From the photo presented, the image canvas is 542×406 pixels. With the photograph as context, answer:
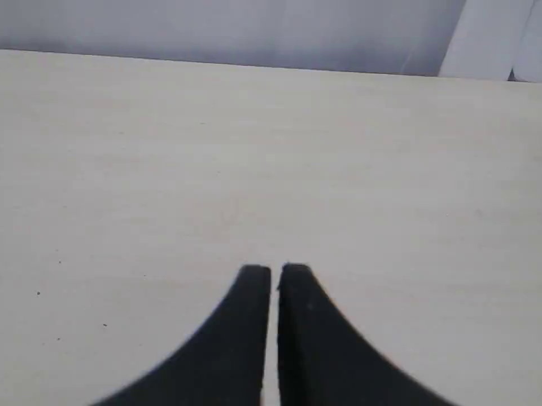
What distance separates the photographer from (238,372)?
71 millimetres

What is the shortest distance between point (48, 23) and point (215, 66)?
0.759 feet

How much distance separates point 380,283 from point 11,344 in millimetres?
244

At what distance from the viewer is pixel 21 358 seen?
0.961 feet

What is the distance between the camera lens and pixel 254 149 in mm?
509

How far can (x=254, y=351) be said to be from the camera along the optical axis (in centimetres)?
7.8

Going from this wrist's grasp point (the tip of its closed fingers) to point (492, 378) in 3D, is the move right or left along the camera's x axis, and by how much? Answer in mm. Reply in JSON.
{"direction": "right", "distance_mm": 133}

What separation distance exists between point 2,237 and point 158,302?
134 millimetres

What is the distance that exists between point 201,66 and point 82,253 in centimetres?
38.3

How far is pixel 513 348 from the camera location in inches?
13.12

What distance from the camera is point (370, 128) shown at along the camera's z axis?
0.573 meters

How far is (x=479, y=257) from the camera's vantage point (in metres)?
0.405

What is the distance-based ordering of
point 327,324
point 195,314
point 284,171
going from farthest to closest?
point 284,171, point 195,314, point 327,324

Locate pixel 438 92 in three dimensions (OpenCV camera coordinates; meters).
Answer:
(0.223, -0.147, 0.675)

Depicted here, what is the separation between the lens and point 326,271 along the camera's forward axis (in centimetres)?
37.4

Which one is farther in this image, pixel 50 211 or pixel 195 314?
pixel 50 211

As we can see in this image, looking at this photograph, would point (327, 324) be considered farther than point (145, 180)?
No

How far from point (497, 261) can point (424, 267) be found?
62 millimetres

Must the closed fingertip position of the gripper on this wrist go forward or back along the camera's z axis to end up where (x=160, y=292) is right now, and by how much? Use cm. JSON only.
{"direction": "forward", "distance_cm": 22.2}

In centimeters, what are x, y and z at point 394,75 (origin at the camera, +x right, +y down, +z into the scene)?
(17.6, -18.1, 71.5)

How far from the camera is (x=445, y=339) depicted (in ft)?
1.094

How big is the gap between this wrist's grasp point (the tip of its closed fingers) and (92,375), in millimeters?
210

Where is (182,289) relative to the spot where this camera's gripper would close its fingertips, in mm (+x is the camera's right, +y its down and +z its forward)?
(-62, 36, 227)

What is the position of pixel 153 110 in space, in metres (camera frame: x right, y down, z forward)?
(-0.131, -0.104, 0.560)

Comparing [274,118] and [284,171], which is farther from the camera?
[274,118]

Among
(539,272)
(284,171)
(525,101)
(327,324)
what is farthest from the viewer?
(525,101)

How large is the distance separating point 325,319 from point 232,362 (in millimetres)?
22
